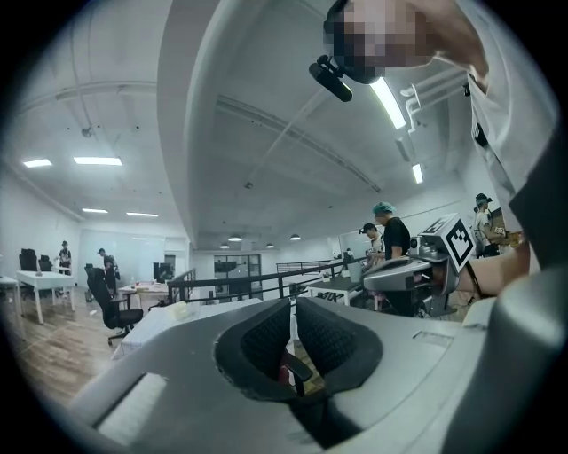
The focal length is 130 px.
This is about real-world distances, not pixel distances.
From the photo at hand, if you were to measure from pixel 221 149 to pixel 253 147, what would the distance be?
66.1cm

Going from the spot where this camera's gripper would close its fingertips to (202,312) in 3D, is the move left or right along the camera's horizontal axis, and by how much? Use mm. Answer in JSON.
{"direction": "left", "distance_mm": 803}

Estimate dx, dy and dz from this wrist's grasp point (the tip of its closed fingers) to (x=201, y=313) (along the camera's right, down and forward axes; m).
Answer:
(-0.796, 0.733, 0.880)

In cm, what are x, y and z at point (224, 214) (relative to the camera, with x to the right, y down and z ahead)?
(-252.2, -56.2, 503.1)

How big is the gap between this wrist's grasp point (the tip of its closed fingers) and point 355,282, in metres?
2.291

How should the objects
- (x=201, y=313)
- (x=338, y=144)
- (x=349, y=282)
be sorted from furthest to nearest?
1. (x=338, y=144)
2. (x=349, y=282)
3. (x=201, y=313)

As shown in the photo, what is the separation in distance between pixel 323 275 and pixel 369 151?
293.8 centimetres

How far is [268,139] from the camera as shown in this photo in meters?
2.304

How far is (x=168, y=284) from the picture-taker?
1178 millimetres

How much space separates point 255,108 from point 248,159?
4.191 ft

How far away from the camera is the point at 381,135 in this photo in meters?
2.097

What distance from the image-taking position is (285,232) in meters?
7.011

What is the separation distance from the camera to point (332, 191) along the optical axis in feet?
14.752

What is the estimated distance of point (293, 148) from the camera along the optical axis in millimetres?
2581

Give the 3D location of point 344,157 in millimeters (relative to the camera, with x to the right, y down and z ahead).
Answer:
(1344, -1671, 2805)

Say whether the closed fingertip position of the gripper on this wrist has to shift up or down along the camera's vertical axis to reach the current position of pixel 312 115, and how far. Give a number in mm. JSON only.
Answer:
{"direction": "up", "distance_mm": 1893}

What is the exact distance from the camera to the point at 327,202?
5.337 meters

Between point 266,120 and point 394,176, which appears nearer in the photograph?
point 266,120

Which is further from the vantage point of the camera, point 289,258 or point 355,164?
point 289,258

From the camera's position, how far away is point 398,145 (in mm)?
1659

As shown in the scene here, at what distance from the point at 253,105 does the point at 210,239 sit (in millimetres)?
6390

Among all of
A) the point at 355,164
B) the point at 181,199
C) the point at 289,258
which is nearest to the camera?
the point at 181,199

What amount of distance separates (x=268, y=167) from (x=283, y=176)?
0.572 m

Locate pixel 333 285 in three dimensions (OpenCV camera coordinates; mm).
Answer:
(715, 906, 1949)

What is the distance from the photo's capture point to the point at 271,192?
13.957ft

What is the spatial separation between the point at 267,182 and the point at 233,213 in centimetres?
223.6
